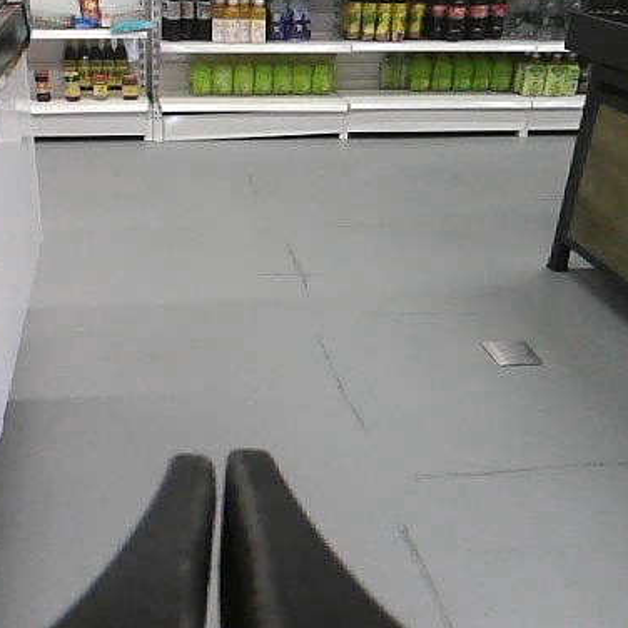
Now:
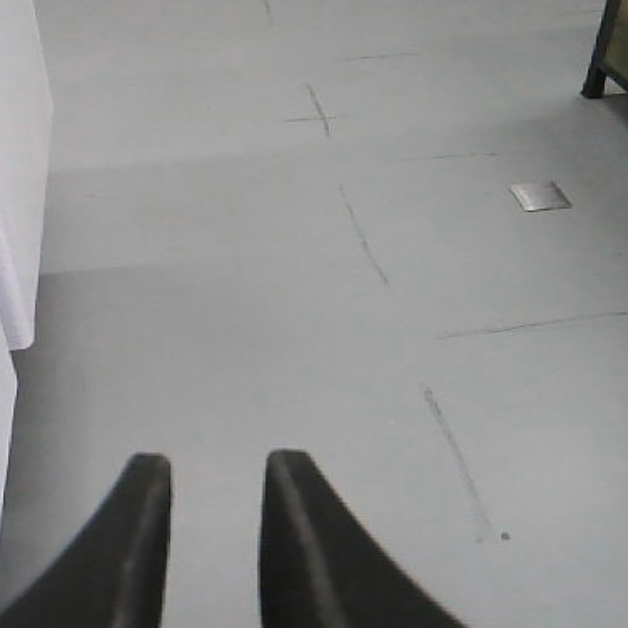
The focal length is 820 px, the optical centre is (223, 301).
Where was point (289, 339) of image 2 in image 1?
hidden
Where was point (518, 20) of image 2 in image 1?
[485, 203]
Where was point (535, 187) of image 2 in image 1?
[506, 345]
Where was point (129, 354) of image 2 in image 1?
[96, 480]
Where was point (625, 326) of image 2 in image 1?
[601, 476]
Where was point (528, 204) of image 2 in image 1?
[501, 359]
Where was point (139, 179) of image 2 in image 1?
[119, 318]
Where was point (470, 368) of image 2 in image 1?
[446, 508]
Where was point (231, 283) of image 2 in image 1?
[205, 416]
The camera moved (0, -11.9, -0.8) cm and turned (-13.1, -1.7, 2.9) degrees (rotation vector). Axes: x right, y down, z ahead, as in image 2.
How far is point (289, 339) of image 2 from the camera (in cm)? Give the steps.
Match in image 1: hidden, so can't triangulate
Estimated depth ~ 163.3 cm
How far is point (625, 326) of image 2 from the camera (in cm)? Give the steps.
Match in image 1: (601, 476)
Lens distortion: small
With the camera's turn undone = (601, 476) rotated by (13.1, 1.7, -2.9) degrees = (627, 267)
Shift in y = 267 - 326 = -59 px
Pixels from centre = 267 - 301 = -34 px
Depth = (focal length * move down - pixels from centre * move ahead) / shift = (820 * (-11.9) - (-34) * (-0.8)) / (-59) = (-9758 - 27.2) / (-59) = -9785.2 / (-59) = 165.9 cm
